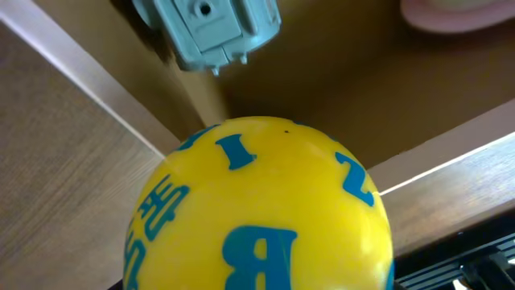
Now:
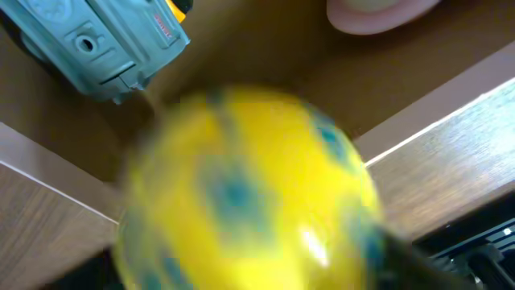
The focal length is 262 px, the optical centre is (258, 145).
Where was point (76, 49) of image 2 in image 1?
[191, 12]
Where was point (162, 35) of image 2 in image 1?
[267, 9]
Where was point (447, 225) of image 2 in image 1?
[460, 232]
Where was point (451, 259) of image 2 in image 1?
[461, 266]
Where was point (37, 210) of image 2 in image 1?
[61, 188]
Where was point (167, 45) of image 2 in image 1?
[271, 20]
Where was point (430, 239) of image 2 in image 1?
[442, 245]
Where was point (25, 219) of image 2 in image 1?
[47, 197]
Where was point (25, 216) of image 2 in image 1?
[47, 193]
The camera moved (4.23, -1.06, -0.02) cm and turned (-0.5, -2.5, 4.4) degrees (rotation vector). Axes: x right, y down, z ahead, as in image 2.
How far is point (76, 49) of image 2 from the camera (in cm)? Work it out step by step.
In image 1: (191, 12)
Lens distortion: small
Corrected for the turn = (191, 12) rotated by (0.5, 2.5, -4.4) degrees = (193, 16)
Shift in x = 193 - 76 = 117 px
Pixels from centre = 193 - 258 = -65 px
Depth = (focal length · move right - pixels from centre · move ahead) / shift = (262 · 4.23 - (-65) · (-0.02)) / 117 = (1108.26 - 1.3) / 117 = 1106.96 / 117 = 9.5 cm
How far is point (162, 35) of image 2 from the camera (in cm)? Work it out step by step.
In image 1: (267, 9)
Lens distortion: small
Corrected for the turn = (267, 9) rotated by (0.5, 2.5, -4.4) degrees = (268, 5)
Shift in x = 268 - 162 = 106 px
Pixels from centre = 268 - 258 = 10 px
Depth = (focal length · move right - pixels from centre · move ahead) / shift = (262 · 4.23 - 10 · (-0.02)) / 106 = (1108.26 - (-0.2)) / 106 = 1108.46 / 106 = 10.5 cm
